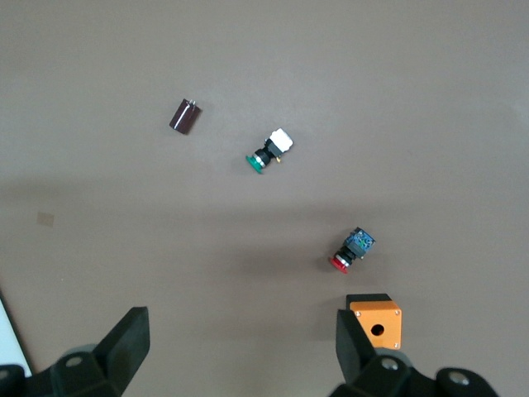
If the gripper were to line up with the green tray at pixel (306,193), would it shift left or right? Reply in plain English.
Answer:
I don't see a green tray.
Is the red-capped switch at pixel (351,249) to the gripper's left or to its right? Reply in plain English.
Answer:
Relative to my fingers, the red-capped switch at pixel (351,249) is on my right.
Guess how far the dark cylinder is from the lens. (Unit: cm) Reply in plain English.
Answer:
From the viewpoint of this photo, the dark cylinder is 52.0 cm away.
Distance, please: fingertips to the orange box. (Unit: cm) Reply in plain English.
Answer:
Measured at the fingertips, my distance to the orange box is 43.2 cm.
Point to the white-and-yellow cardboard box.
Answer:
There isn't a white-and-yellow cardboard box in this view.
